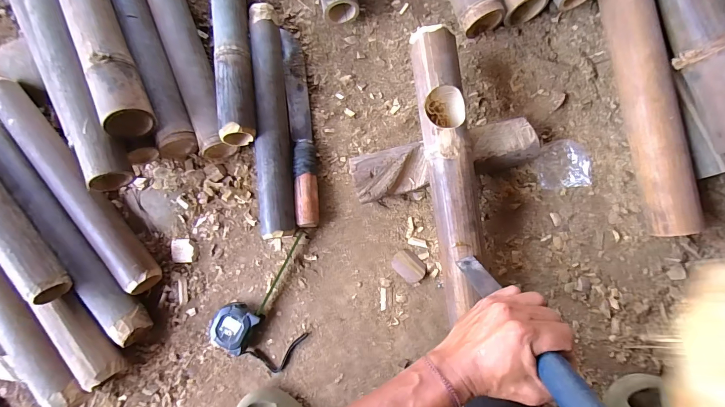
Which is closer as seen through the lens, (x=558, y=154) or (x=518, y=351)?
(x=518, y=351)

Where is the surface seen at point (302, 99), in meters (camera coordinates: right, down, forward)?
(-0.100, -0.176, 0.573)

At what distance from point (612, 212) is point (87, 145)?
766 mm

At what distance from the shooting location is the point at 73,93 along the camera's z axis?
1.596 ft

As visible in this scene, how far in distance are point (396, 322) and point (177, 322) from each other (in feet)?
1.186

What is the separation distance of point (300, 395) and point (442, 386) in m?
0.320

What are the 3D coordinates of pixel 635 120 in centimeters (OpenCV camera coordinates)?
(37.2, -11.2, 47.0)

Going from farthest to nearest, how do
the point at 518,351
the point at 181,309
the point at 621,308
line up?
the point at 181,309
the point at 621,308
the point at 518,351

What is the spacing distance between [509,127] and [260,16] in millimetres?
432

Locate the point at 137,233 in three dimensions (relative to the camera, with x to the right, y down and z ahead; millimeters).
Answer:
(-387, 52, 576)

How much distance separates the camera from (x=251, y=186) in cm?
57.6

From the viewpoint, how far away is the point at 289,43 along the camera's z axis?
60.0 centimetres

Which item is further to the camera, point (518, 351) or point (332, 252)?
point (332, 252)

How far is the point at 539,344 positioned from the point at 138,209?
613 mm

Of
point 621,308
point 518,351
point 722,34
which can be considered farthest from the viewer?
point 621,308

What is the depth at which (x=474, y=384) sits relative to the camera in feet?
0.978

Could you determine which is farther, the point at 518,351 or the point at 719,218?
the point at 719,218

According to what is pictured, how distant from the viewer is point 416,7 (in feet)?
1.933

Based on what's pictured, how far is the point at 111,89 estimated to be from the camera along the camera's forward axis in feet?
1.524

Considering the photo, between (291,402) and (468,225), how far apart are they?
1.235ft

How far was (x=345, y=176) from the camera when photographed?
1.838 ft

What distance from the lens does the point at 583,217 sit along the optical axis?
1.692ft

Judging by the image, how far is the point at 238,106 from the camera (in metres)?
0.502
